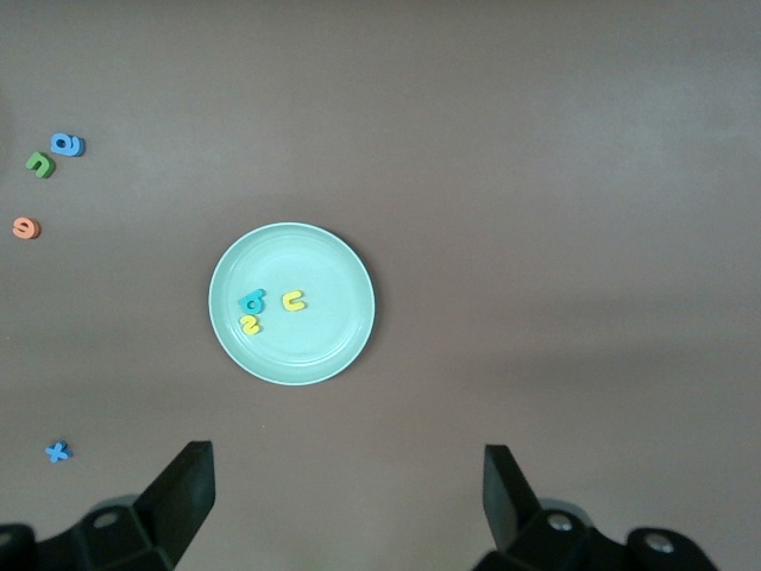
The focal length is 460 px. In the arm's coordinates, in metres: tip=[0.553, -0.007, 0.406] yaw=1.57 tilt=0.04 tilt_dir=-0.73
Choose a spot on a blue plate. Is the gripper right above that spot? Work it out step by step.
Blue plate: pixel (304, 345)
Spot straight below the gripper: (379, 288)
Gap right in the picture ~ -0.095 m
Gap up in the picture ~ -0.071 m
Picture right, in the arm's axes = (cos(yaw), sin(yaw)) = (cos(1.57), sin(1.57)) = (0.001, 1.000)
Picture up, in the arm's axes = (-sin(yaw), cos(yaw)) = (-1.000, 0.001)
Move = gap right * picture right + gap up * picture up = -0.095 * (0.001, 1.000) + (-0.071) * (-1.000, 0.001) = (0.071, -0.095) m
Goal = tip + move = (0.553, -0.007) + (0.071, -0.095) = (0.624, -0.102) m
Distance to move = sqrt(0.071**2 + (-0.095)**2) = 0.119 m
Lined up (within 0.02 m)? 0.119 >= 0.02, so no
